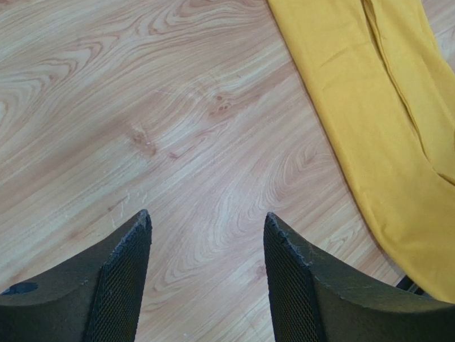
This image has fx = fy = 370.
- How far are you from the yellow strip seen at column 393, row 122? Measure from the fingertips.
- Roughly 37.4cm.
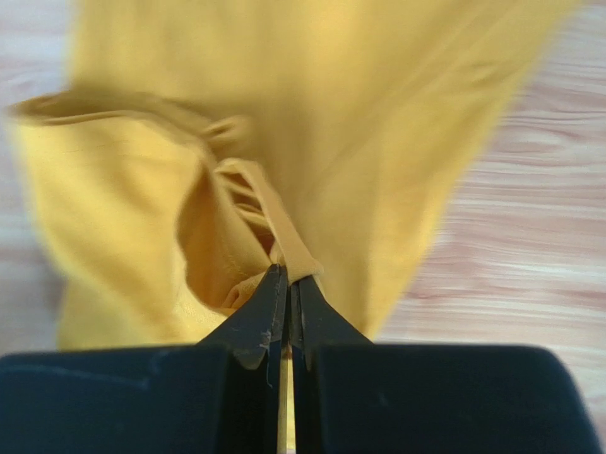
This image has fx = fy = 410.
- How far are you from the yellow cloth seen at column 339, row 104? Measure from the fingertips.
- Roughly 10.8cm.
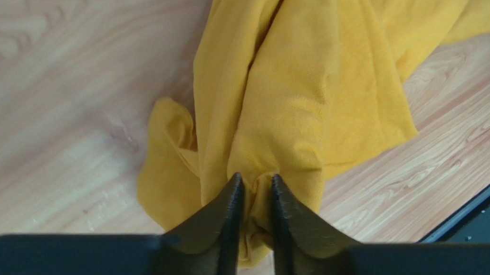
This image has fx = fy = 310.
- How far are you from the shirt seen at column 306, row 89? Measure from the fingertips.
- Roughly 5.3cm.
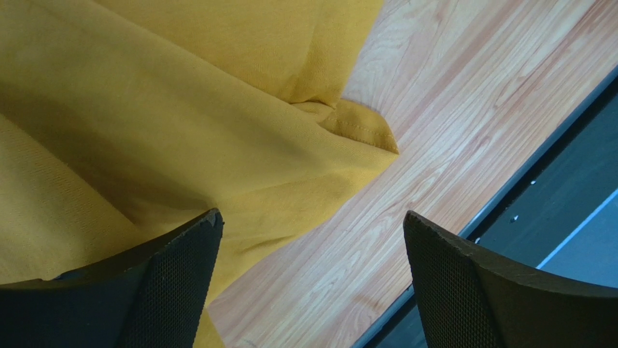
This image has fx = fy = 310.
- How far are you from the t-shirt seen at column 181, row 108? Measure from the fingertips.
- Roughly 7.6cm.
